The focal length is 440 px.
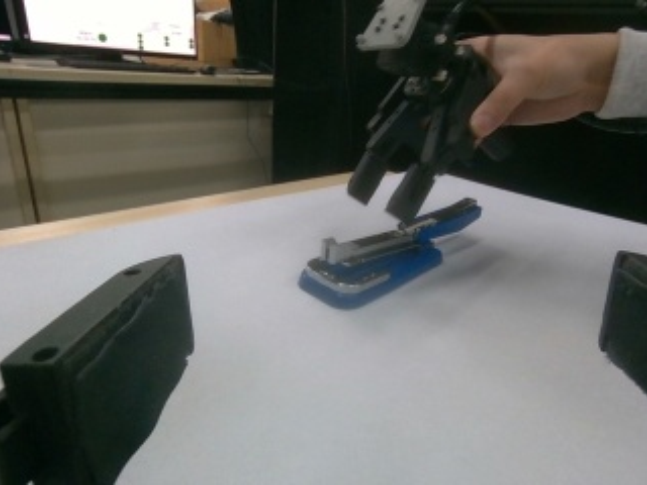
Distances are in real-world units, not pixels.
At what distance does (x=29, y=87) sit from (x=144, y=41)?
58.3cm

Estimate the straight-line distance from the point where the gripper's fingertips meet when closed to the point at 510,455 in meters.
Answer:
0.140

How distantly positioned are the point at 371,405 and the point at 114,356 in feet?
0.574

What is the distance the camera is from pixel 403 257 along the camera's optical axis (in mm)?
359

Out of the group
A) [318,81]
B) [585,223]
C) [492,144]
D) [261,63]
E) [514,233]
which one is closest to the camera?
[492,144]

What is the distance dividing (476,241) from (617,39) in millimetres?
215

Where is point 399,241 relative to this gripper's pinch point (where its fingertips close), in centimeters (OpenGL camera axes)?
(4.6, 0.7, -24.9)

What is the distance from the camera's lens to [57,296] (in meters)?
0.299

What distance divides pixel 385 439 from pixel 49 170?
1496 millimetres

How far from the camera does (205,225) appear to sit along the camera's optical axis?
435 millimetres

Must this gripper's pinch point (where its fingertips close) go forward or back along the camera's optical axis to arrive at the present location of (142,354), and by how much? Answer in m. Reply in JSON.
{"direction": "back", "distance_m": 0.037}

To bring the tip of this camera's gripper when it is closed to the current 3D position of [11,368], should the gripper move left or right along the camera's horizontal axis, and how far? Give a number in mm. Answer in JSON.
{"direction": "left", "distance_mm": 57}

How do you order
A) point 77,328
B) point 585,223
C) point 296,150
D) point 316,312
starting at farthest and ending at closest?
point 296,150 → point 585,223 → point 316,312 → point 77,328

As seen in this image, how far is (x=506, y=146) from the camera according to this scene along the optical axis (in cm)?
36.8

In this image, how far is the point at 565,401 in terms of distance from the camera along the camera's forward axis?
229mm

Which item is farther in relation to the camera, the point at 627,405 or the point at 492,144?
the point at 492,144

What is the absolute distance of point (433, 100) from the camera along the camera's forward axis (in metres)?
0.317

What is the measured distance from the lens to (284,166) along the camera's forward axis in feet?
5.407

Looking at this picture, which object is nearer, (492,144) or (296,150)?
(492,144)

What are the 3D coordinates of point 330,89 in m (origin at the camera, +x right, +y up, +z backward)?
(0.025, 0.480, -1.374)

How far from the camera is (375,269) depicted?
1.090ft

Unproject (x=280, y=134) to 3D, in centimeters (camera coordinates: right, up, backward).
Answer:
(-15.6, 39.8, -162.2)

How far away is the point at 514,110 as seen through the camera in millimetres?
330

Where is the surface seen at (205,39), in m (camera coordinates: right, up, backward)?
(-0.513, 0.889, -1.939)

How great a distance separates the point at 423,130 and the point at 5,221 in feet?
4.686

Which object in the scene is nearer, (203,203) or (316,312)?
(316,312)

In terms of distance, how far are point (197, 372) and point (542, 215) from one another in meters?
0.489
